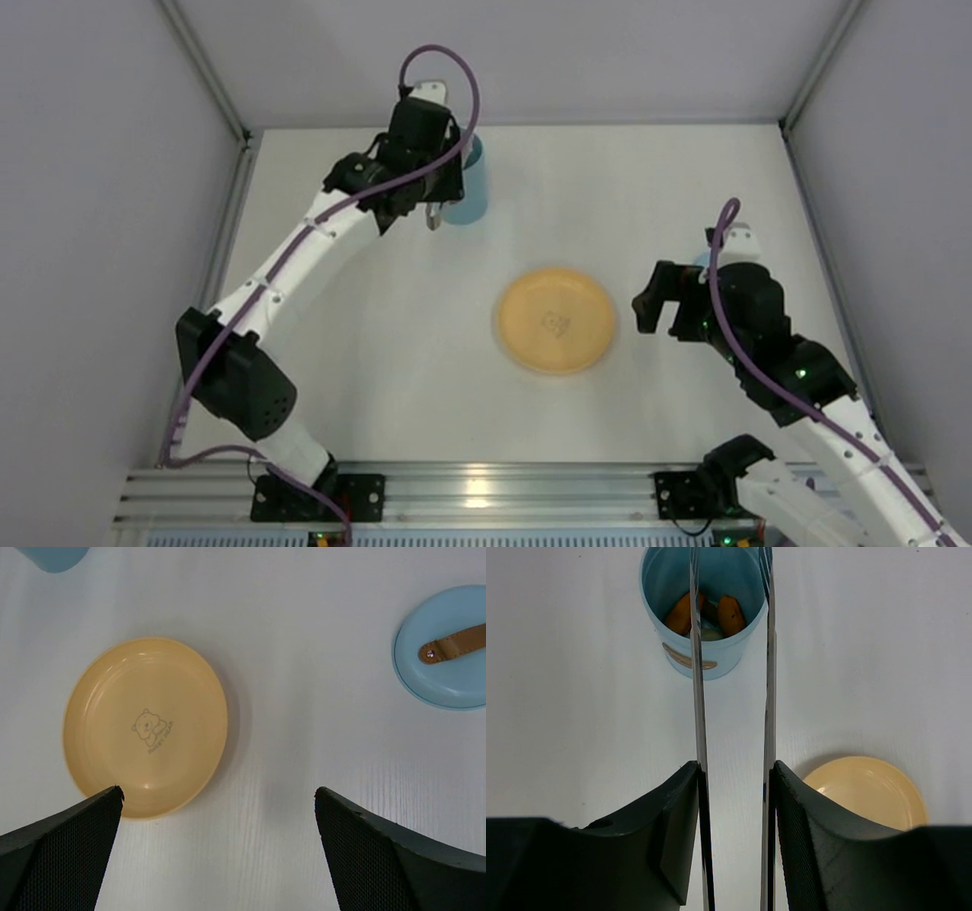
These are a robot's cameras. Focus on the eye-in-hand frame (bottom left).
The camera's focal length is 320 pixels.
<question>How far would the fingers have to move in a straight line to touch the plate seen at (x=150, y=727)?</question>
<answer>23.2 cm</answer>
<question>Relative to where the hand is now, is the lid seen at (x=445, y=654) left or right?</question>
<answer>right</answer>
